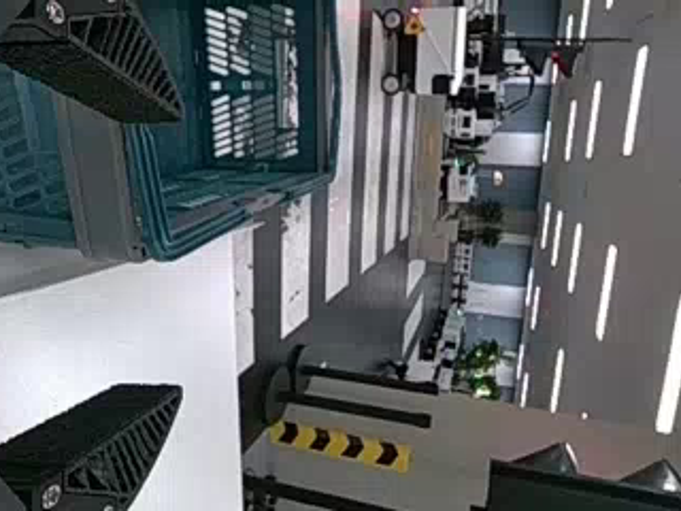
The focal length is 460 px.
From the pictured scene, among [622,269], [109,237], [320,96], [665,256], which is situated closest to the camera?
[109,237]

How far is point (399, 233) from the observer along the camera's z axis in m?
5.799

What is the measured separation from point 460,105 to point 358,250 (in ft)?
19.032

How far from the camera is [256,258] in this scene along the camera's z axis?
2.281m

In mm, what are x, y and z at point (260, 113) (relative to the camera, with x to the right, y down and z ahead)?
(-84, -150, 491)

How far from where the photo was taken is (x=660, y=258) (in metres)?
4.210

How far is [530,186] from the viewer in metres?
11.686

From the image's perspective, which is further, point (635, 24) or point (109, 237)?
point (635, 24)

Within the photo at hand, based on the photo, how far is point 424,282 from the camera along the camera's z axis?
8.903m

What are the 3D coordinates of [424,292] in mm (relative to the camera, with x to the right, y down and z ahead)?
(1664, 736, 9085)

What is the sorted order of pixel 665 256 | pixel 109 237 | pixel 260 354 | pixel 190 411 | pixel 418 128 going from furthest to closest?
pixel 418 128 > pixel 665 256 > pixel 260 354 > pixel 190 411 > pixel 109 237

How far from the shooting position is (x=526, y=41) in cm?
563.0

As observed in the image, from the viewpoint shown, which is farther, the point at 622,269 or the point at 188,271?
the point at 622,269

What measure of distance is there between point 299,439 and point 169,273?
229.9cm

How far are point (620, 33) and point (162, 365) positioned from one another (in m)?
7.938

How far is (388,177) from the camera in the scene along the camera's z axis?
4925mm

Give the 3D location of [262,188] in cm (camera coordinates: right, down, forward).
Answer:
(-6.8, -5.9, 40.9)

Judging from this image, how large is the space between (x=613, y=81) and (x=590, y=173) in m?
1.512

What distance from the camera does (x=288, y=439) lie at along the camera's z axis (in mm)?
2587

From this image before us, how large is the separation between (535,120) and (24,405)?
12.701 metres

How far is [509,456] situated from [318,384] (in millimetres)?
1316

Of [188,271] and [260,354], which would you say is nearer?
[188,271]

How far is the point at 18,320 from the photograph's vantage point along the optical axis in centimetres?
34.4
